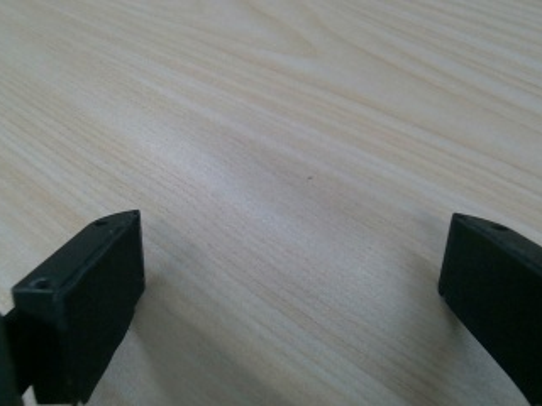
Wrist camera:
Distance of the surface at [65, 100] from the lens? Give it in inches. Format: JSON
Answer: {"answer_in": 5.2}
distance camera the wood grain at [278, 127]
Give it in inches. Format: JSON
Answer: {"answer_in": 5.1}
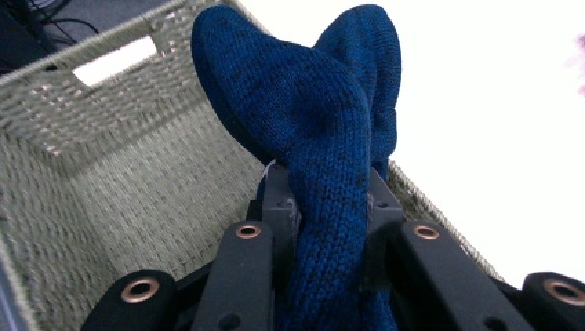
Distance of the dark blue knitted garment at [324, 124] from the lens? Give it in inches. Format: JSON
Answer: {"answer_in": 3.6}
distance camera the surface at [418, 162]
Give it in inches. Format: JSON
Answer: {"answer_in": 14.0}
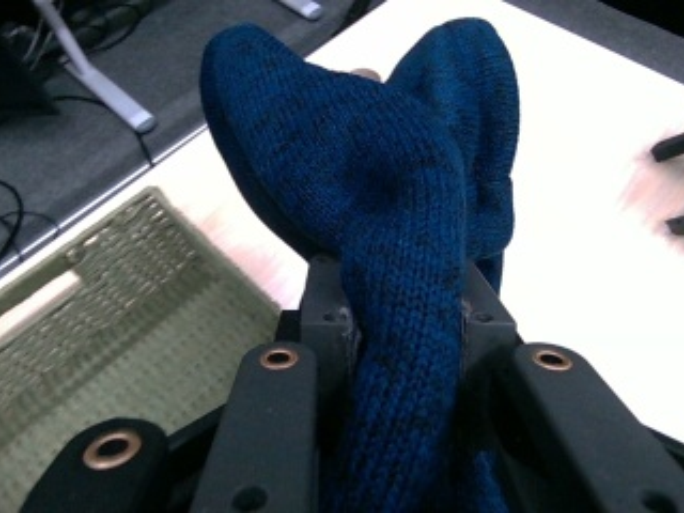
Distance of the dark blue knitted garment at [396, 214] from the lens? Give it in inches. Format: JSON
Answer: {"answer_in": 3.6}
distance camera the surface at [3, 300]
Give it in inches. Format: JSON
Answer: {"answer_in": 13.0}
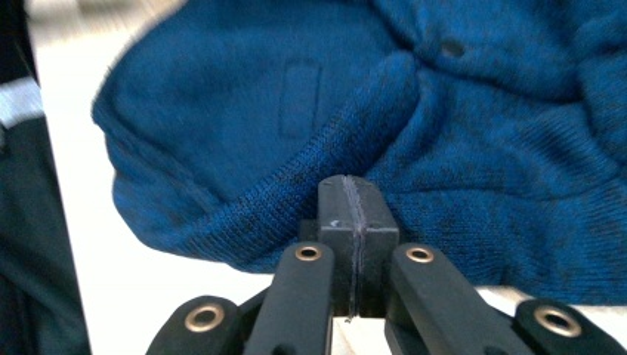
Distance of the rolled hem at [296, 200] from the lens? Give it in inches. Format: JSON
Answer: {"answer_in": 4.4}
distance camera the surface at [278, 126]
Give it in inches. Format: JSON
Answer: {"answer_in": 5.9}
